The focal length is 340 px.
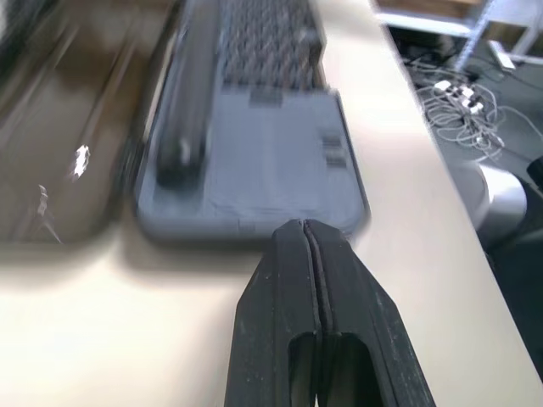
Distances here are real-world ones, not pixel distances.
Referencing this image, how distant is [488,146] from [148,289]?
4.134ft

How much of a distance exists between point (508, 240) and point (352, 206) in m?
0.230

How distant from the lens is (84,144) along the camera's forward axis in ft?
0.404

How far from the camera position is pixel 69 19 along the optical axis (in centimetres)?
16.9

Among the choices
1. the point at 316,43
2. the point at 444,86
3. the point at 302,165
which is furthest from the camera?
the point at 444,86

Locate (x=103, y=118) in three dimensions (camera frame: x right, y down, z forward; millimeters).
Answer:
(-67, -34, 132)

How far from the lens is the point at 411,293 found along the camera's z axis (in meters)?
0.113

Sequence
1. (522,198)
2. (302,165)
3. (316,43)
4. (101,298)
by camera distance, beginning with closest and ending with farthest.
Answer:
(101,298)
(302,165)
(316,43)
(522,198)

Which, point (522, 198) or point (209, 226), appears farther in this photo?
point (522, 198)

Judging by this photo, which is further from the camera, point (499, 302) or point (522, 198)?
point (522, 198)

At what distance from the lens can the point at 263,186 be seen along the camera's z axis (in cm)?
12.2

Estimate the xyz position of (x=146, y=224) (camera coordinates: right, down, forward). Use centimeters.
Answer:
(-4.2, 0.7, 11.3)

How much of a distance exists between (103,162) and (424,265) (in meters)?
0.122

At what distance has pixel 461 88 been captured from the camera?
4.068 ft

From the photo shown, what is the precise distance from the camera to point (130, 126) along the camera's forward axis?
129 millimetres

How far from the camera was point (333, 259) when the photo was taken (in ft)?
0.271

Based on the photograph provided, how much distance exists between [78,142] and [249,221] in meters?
0.072

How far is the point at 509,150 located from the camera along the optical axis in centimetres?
108.6

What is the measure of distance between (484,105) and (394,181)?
53.24 inches

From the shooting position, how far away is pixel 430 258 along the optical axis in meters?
0.124

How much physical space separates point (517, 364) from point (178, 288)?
10.8 centimetres

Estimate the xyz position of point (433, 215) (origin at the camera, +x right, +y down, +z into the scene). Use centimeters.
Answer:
(6.6, 0.4, 13.5)
